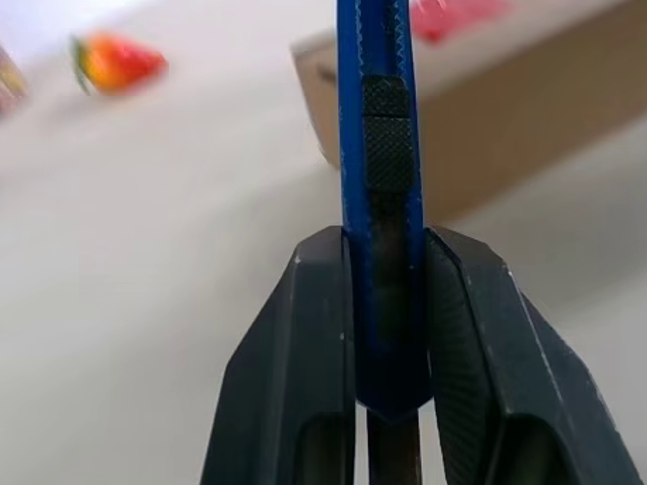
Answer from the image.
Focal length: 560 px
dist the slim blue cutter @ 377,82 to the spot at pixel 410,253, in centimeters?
3.1 cm
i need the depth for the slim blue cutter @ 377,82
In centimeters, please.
9.5 cm
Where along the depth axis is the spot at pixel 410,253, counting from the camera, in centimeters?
8.8 cm
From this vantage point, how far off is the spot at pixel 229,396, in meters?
0.064 m
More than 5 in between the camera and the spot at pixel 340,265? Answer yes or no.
no
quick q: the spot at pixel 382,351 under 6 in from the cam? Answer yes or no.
yes
